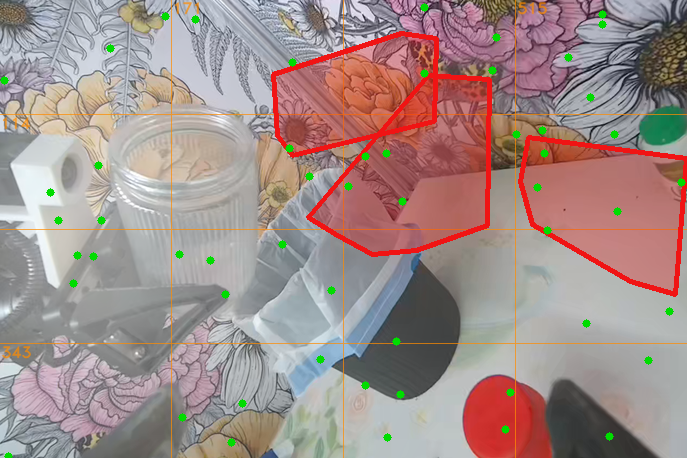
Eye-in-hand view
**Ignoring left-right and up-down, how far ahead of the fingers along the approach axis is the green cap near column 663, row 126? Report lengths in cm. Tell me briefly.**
Close to 30.7 cm.

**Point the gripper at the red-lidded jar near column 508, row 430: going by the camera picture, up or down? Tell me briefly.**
Down, in the camera frame.

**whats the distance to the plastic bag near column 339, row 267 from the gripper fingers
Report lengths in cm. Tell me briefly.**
That's about 30.1 cm.

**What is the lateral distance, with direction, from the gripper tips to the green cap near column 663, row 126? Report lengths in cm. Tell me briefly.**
Should be 30.8 cm right.

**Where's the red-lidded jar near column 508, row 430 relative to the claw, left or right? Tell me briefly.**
The red-lidded jar near column 508, row 430? right.

